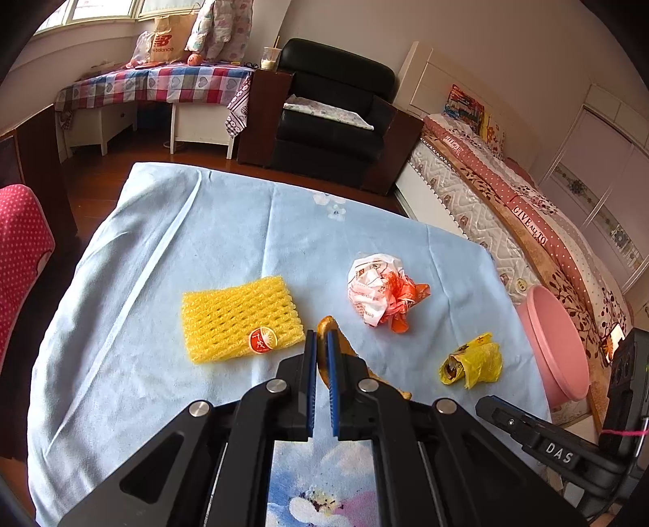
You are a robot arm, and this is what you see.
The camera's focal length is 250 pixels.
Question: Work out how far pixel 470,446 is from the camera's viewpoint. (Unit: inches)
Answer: About 2.1 inches.

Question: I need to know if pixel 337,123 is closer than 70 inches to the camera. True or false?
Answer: True.

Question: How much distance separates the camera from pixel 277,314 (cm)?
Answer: About 16.7 centimetres.

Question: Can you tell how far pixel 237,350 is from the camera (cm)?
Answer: About 14.5 centimetres.

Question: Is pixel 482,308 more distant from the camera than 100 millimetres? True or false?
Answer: True.

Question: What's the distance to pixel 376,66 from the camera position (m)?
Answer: About 1.262 metres.

